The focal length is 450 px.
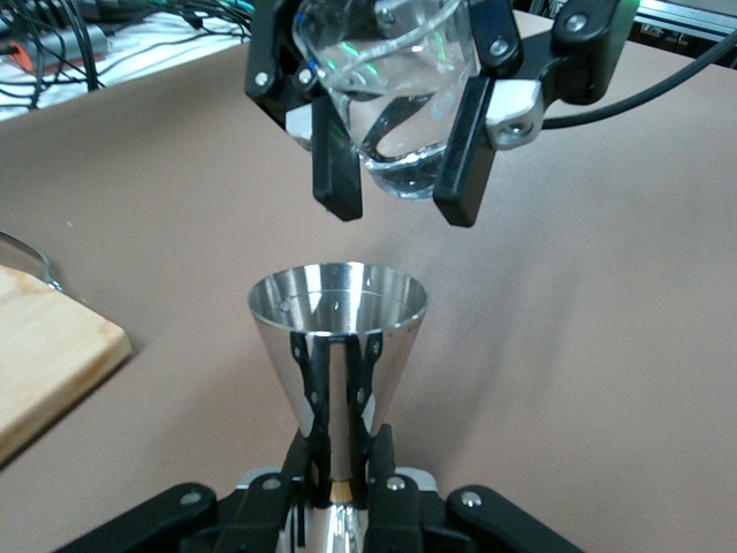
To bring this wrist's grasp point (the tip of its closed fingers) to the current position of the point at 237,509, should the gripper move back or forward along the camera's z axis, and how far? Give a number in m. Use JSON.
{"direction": "back", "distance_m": 0.056}

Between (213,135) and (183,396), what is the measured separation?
0.287 meters

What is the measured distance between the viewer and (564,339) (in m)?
0.294

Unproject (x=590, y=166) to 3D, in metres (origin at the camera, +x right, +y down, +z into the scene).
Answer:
(0.235, -0.124, 0.479)

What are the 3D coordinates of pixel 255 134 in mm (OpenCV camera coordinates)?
(-117, -146, 441)

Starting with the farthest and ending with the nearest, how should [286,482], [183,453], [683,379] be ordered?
[683,379], [183,453], [286,482]

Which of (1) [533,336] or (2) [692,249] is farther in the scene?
(2) [692,249]

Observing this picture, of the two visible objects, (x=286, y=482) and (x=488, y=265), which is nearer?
(x=286, y=482)

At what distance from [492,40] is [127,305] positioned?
0.245m

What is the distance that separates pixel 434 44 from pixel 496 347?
7.61 inches

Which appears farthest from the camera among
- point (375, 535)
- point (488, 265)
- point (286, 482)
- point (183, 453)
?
point (488, 265)

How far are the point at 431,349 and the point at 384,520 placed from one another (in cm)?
18.3

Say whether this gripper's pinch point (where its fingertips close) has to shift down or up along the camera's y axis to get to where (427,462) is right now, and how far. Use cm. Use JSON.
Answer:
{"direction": "down", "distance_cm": 2.9}

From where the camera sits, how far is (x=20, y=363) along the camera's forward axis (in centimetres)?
21.5

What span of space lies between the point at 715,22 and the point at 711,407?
1.477 m

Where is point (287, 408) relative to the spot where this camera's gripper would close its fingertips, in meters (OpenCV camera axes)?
(-0.035, 0.005, 0.070)

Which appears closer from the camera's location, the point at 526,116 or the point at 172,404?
the point at 526,116

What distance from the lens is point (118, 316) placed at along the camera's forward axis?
10.34 inches

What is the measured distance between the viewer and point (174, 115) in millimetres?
448

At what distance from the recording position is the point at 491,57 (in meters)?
0.137

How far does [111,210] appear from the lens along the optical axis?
331 millimetres

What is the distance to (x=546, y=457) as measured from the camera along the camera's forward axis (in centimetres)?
23.3

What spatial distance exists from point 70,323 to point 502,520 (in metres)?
0.234

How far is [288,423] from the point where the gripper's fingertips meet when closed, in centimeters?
7.3

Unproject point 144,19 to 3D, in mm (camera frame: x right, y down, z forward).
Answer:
(-319, -367, 619)

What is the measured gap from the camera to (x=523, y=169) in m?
0.455

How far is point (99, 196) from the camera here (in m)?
0.342
